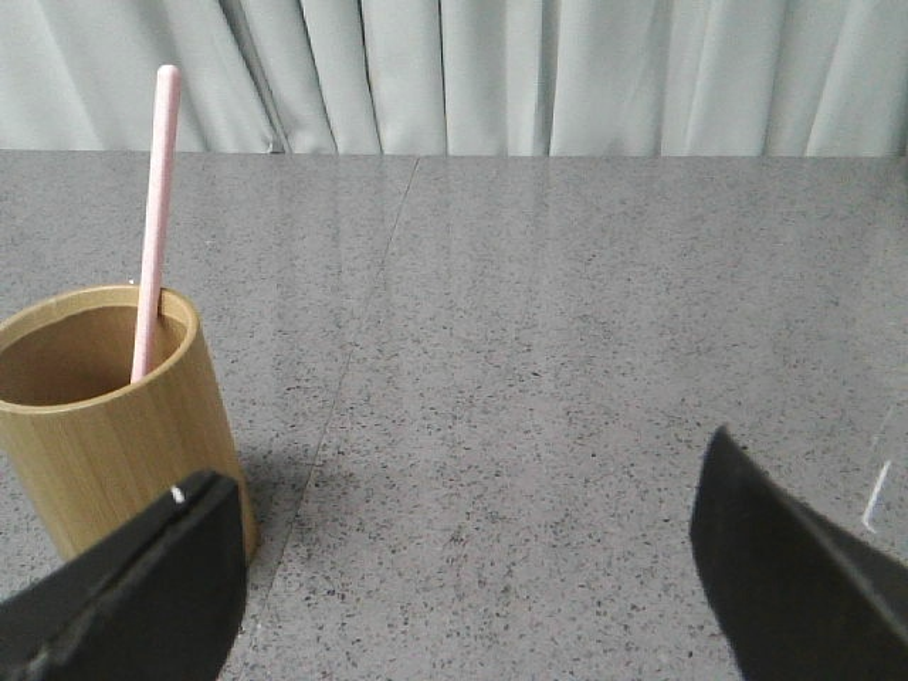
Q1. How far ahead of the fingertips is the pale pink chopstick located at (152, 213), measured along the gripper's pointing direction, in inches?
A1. 7.0 in along the approach axis.

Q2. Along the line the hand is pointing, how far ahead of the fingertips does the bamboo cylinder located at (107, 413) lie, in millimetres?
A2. The bamboo cylinder located at (107, 413) is 117 mm ahead.

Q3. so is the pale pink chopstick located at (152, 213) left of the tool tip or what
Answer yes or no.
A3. yes

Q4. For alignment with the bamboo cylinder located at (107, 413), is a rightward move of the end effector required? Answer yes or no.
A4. no

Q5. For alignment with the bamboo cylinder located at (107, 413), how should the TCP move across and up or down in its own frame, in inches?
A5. Aligning the claw with the bamboo cylinder located at (107, 413) in the gripper's frame takes 4.8 in left and 1.7 in down.

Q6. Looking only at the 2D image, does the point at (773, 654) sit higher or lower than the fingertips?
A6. In the 2D image, the point at (773, 654) appears lower than the fingertips.

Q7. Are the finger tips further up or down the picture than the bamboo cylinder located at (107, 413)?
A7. In the picture, the finger tips appear further down.

